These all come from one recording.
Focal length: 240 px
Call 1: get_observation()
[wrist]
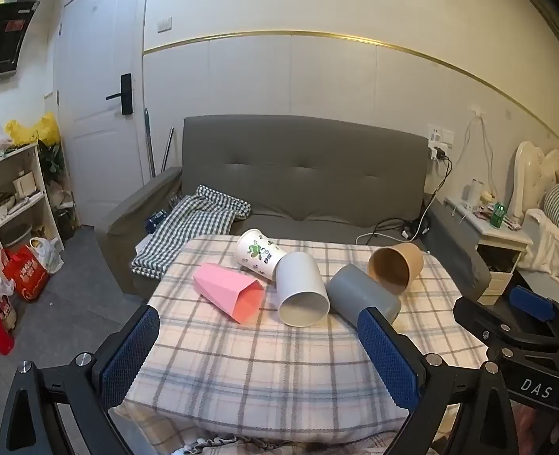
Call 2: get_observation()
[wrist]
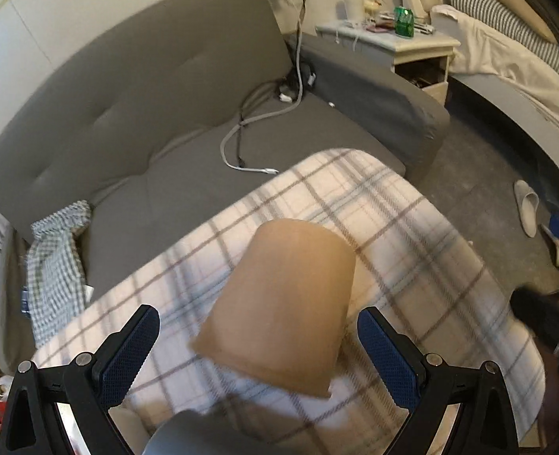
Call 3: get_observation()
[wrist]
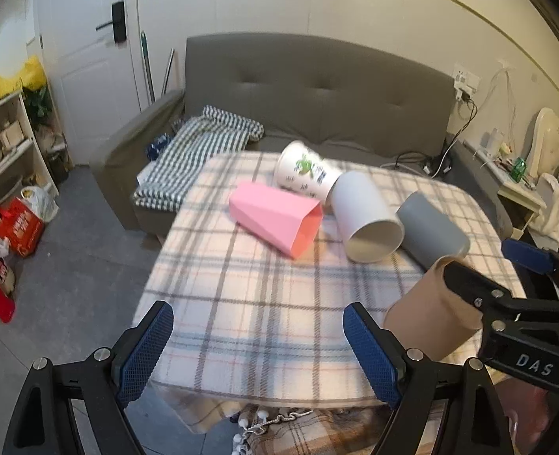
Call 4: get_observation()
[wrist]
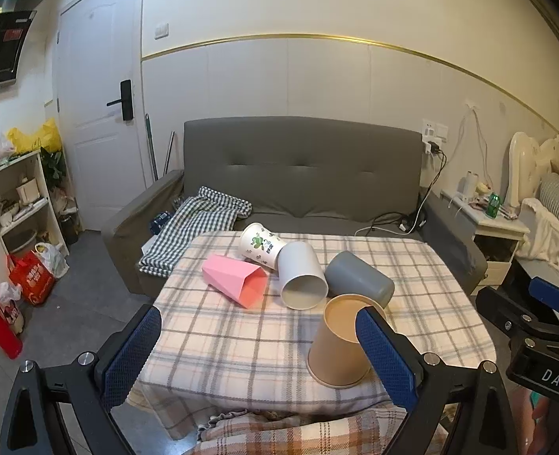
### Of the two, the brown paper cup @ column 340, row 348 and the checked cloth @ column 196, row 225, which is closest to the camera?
the brown paper cup

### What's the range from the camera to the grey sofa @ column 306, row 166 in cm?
105.9 cm

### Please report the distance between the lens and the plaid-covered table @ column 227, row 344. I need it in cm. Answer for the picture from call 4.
29.5 cm

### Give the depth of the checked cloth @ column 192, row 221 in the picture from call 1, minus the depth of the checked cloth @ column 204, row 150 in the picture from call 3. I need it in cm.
14.9 cm

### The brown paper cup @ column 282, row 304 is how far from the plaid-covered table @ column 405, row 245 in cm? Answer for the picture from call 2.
13.6 cm

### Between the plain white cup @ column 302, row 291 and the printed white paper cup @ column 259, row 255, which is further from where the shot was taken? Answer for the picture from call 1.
the printed white paper cup

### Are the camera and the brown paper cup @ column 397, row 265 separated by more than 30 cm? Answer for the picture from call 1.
yes

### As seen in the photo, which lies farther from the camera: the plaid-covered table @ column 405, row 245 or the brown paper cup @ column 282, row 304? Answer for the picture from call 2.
the plaid-covered table

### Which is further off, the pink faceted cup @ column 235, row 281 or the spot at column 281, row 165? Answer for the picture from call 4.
the spot at column 281, row 165

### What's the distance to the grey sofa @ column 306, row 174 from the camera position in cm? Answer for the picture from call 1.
103.3 cm

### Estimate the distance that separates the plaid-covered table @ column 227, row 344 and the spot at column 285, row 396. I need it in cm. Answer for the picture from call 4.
10.8 cm

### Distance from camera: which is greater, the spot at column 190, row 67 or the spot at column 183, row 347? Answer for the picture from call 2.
the spot at column 190, row 67

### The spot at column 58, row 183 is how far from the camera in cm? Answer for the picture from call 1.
131.1 cm

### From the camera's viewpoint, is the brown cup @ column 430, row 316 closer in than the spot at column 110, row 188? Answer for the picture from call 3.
yes

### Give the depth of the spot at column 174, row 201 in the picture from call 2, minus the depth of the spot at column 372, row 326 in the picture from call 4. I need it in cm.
45.7 cm

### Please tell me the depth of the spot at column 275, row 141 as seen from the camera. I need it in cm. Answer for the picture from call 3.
91.4 cm

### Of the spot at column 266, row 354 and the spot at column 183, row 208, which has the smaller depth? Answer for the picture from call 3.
the spot at column 266, row 354

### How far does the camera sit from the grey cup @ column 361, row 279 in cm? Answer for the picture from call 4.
33.8 cm

